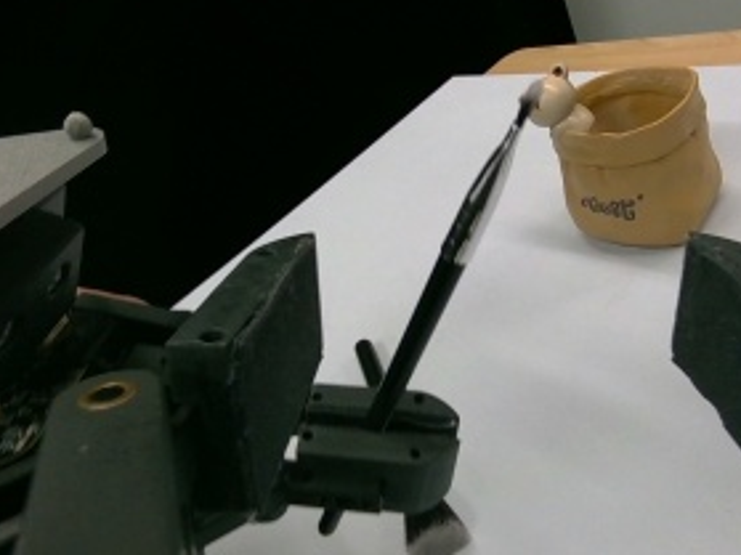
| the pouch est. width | 3.0 inches |
